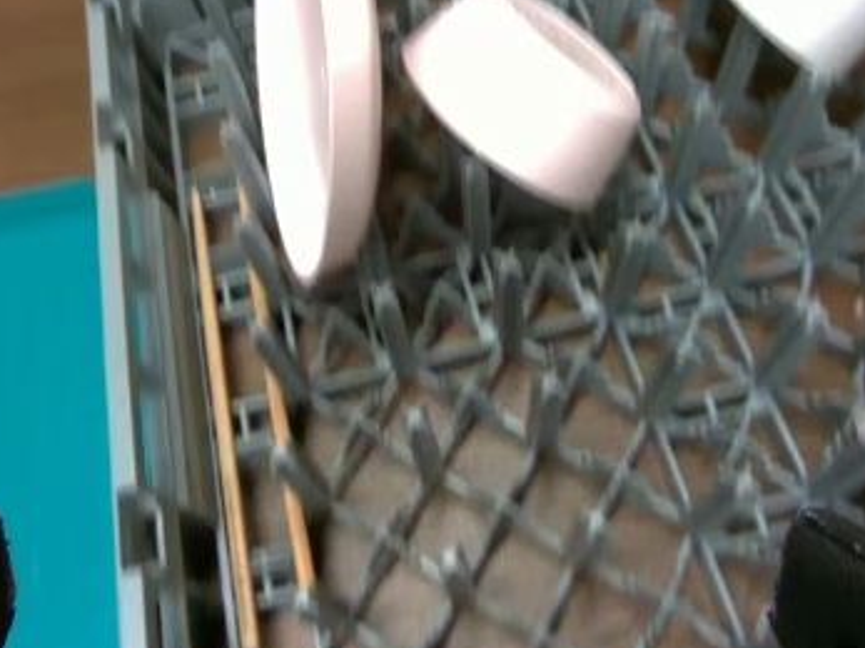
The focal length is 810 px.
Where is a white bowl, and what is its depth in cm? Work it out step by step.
Pixel: (524, 83)
Opposite edges: (435, 17), (620, 161)
Size in pixels = √((620 − 435)² + (161 − 17)²) = 234 px
Physical size ≈ 10.5 cm
Depth = focal length × physical size ÷ size in pixels = 810 × 10.5 ÷ 234 = 36.3 cm
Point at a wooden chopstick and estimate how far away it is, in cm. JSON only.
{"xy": [203, 233], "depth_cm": 44.2}
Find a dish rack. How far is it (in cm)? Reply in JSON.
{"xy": [452, 584], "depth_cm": 34.1}
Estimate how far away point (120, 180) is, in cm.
37.2
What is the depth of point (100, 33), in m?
0.411
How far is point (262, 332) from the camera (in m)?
0.329
